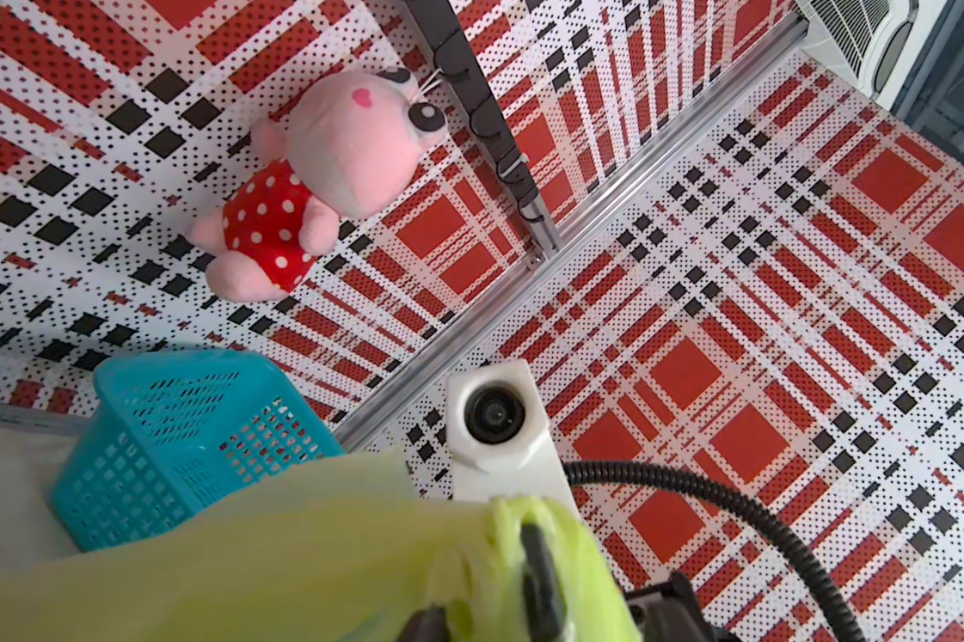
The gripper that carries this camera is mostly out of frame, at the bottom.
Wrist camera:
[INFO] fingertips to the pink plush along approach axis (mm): 341
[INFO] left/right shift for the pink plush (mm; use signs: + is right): -139
